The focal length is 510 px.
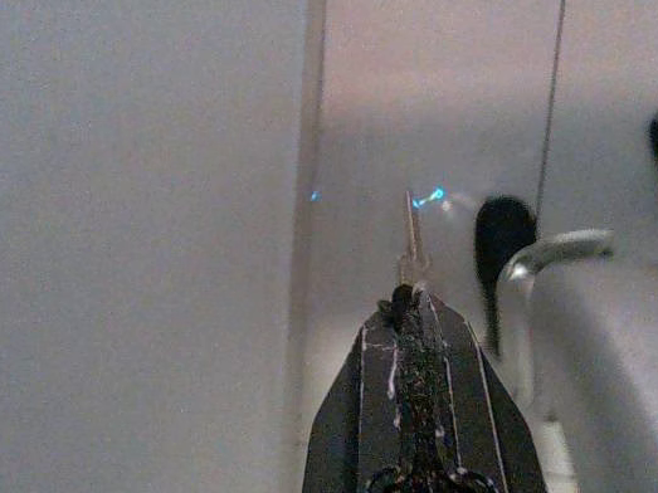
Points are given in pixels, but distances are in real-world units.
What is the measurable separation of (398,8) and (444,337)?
0.595 metres

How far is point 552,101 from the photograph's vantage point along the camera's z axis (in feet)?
1.948

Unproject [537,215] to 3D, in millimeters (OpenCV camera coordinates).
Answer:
(251, -37, 610)

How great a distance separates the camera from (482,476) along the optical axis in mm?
65

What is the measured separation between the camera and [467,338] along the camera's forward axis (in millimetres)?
85

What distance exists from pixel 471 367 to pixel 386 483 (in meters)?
0.022

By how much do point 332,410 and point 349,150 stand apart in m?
0.556

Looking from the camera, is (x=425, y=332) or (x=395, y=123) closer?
(x=425, y=332)

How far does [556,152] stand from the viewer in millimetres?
601

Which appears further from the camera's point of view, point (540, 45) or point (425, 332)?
point (540, 45)

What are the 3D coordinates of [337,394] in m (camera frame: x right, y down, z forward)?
(0.001, 0.024, 0.083)

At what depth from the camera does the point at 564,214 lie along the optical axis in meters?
0.608

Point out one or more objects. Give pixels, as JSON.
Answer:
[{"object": "thin metal blade", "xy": [410, 233]}]

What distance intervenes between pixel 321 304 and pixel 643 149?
425 millimetres

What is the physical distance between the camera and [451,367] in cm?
7.8

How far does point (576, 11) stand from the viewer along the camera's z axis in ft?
1.900

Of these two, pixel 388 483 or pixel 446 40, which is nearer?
pixel 388 483

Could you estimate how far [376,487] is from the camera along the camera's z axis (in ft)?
0.216
